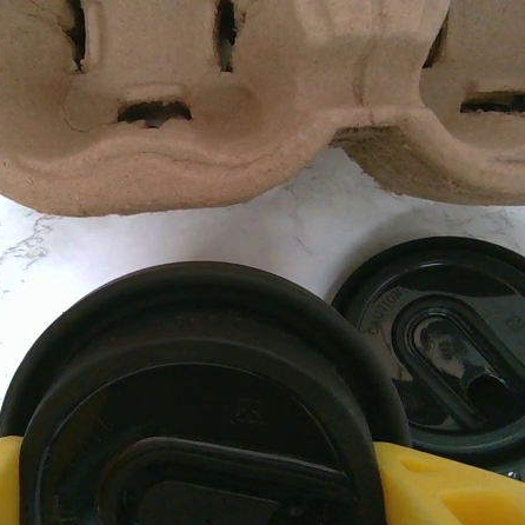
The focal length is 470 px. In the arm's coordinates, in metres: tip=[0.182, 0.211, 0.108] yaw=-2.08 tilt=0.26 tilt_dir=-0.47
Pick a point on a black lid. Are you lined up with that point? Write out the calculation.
Black lid: at (464, 318)
Going straight down, the gripper lands at: (195, 462)
Gap right in the image ≈ 0.093 m
Gap up in the image ≈ 0.010 m
Image right, in the arm's axes = (cos(yaw), sin(yaw)) = (cos(-2.08), sin(-2.08)) = (-0.487, -0.873)
Image up, in the arm's axes = (-sin(yaw), cos(yaw)) = (0.873, -0.487)
Move = gap right × image right + gap up × image up = 0.093 × (-0.487, -0.873) + 0.010 × (0.873, -0.487) = (-0.037, -0.086) m
New position = tip + move = (0.182, 0.211) + (-0.037, -0.086) = (0.145, 0.125) m
Distance to move = √((-0.037)² + (-0.086)²) = 0.094 m
Lined up (within 0.02 m)? 0.094 ≥ 0.02, so no
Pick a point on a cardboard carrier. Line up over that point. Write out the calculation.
Cardboard carrier: at (84, 106)
Going straight down, the gripper lands at: (195, 462)
Gap right in the image ≈ -0.036 m
Gap up in the image ≈ 0.079 m
Image right, in the arm's axes = (cos(yaw), sin(yaw)) = (cos(-2.08), sin(-2.08)) = (-0.487, -0.873)
Image up, in the arm's axes = (-sin(yaw), cos(yaw)) = (0.873, -0.487)
Move = gap right × image right + gap up × image up = -0.036 × (-0.487, -0.873) + 0.079 × (0.873, -0.487) = (0.086, -0.007) m
New position = tip + move = (0.182, 0.211) + (0.086, -0.007) = (0.268, 0.204) m
Distance to move = √(0.086² + (-0.007)²) = 0.086 m
Lined up before the move (within 0.02 m)? 0.086 ≥ 0.02, so no
